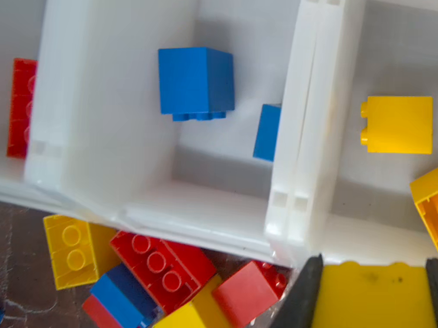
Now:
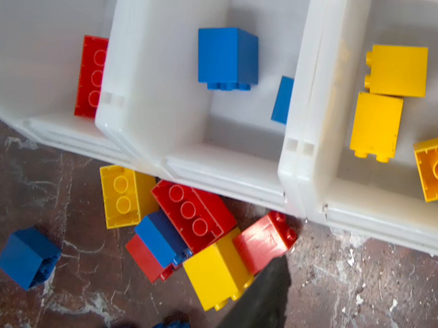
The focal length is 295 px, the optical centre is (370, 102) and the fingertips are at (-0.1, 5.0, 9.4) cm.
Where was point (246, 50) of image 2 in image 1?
[219, 72]
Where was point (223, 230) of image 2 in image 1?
[200, 283]
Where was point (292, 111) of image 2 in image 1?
[279, 154]
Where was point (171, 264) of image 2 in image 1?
[138, 327]
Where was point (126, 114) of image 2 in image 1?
[65, 166]
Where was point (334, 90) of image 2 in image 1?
[328, 127]
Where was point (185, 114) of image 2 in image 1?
[147, 152]
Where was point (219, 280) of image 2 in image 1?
out of view
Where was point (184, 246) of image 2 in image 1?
[153, 305]
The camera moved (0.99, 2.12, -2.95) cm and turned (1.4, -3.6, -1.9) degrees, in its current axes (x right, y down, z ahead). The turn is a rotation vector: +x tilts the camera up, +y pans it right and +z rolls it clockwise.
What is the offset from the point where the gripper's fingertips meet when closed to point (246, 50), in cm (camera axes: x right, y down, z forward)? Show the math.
Same point in image 1: (219, 72)
Lens distortion: small, but non-square pixels can throw off triangulation
Depth ≈ 23.1 cm
Right of the camera ≈ -9.7 cm
Down from the camera ≈ -3.9 cm
From the fingertips = (right, down, depth) - fingertips = (-9.7, -3.9, 23.1) - (-0.1, 5.0, 9.4) = (-9.6, -8.9, 13.7) cm
Would closing now pinch that exact spot? no
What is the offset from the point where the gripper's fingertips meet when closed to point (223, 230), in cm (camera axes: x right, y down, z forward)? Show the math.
Same point in image 1: (200, 283)
Lens distortion: small
Corrected for the turn = (200, 283) rotated by (-1.4, 3.6, 1.9) degrees = (216, 281)
Shift in y = 281 - 230 = 51 px
Pixels from centre = 281 - 102 = 179 px
Depth = (focal length * move down - pixels from centre * move ahead) / shift = (295 * 2.12 - 179 * (-2.95)) / 51 = (625.4 - (-528.05)) / 51 = 1153.45 / 51 = 22.6 cm
Right of the camera ≈ -11.2 cm
Down from the camera ≈ 9.1 cm
From the fingertips = (right, down, depth) - fingertips = (-11.2, 9.1, 22.6) - (-0.1, 5.0, 9.4) = (-11.1, 4.1, 13.2) cm
Would closing now pinch that exact spot? no
